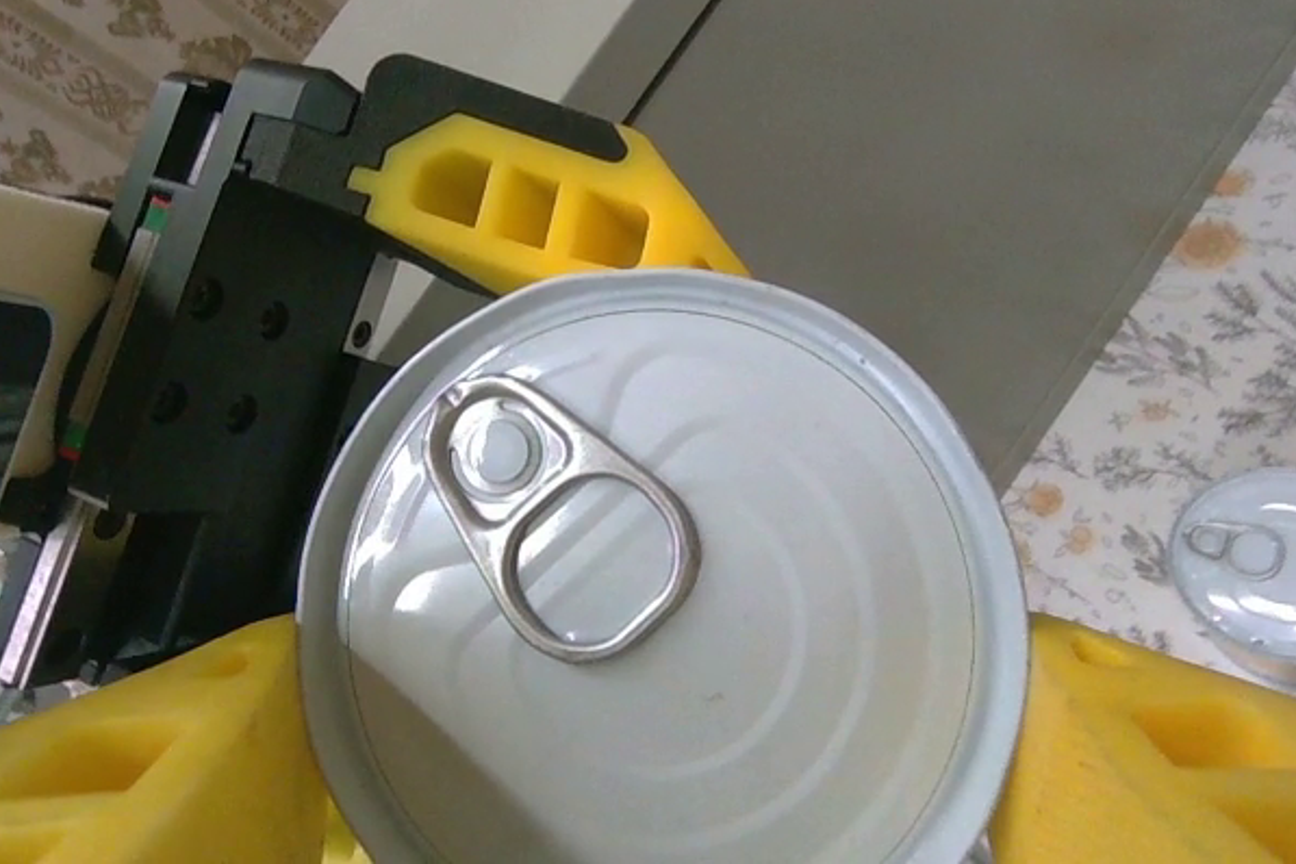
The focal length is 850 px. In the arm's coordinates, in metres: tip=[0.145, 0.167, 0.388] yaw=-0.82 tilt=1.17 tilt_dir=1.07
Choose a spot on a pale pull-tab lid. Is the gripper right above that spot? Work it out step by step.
Pale pull-tab lid: at (682, 585)
Going straight down, the gripper lands at: (653, 665)
Gap right in the image ≈ 0.008 m
Gap up in the image ≈ 0.005 m
Image right, in the arm's axes = (cos(yaw), sin(yaw)) = (cos(-0.82), sin(-0.82)) = (0.682, -0.731)
Image up, in the arm's axes = (-sin(yaw), cos(yaw)) = (0.731, 0.682)
Move = gap right × image right + gap up × image up = 0.008 × (0.682, -0.731) + 0.005 × (0.731, 0.682) = (0.009, -0.002) m
New position = tip + move = (0.145, 0.167) + (0.009, -0.002) = (0.154, 0.165) m
Distance to move = √(0.009² + (-0.002)²) = 0.009 m
Lined up (within 0.02 m)? 0.009 < 0.02, so yes
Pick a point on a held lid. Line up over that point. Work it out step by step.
Held lid: at (1255, 572)
Going straight down, the gripper lands at: (653, 665)
Gap right in the image ≈ 0.059 m
Gap up in the image ≈ 0.088 m
Image right, in the arm's axes = (cos(yaw), sin(yaw)) = (cos(-0.82), sin(-0.82)) = (0.682, -0.731)
Image up, in the arm's axes = (-sin(yaw), cos(yaw)) = (0.731, 0.682)
Move = gap right × image right + gap up × image up = 0.059 × (0.682, -0.731) + 0.088 × (0.731, 0.682) = (0.105, 0.017) m
New position = tip + move = (0.145, 0.167) + (0.105, 0.017) = (0.250, 0.184) m
Distance to move = √(0.105² + 0.017²) = 0.106 m
Lined up already (within 0.02 m)? 0.106 ≥ 0.02, so no
